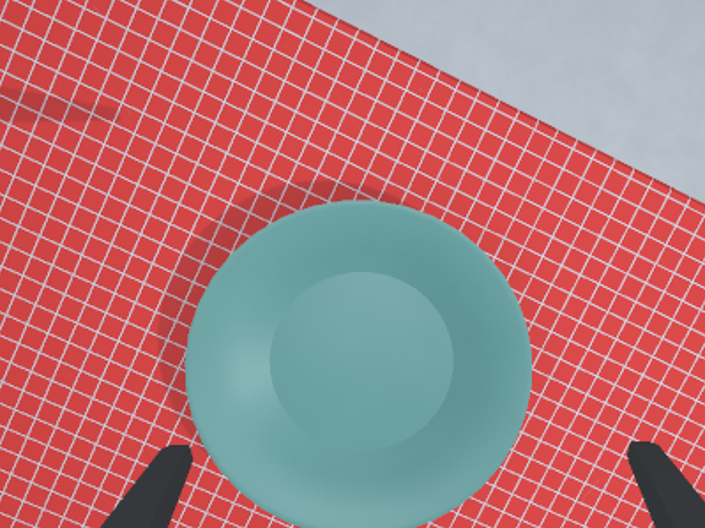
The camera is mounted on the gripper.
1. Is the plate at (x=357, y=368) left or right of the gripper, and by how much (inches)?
left 1.0 in
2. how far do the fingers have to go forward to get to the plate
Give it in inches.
about 6.0 in
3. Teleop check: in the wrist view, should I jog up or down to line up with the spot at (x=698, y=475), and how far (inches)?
down 6.7 in
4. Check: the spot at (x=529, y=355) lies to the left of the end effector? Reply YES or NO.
NO
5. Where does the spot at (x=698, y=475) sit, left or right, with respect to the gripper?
right
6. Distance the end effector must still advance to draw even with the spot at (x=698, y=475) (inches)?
about 5.4 in
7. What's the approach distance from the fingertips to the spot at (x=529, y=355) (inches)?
about 5.6 in
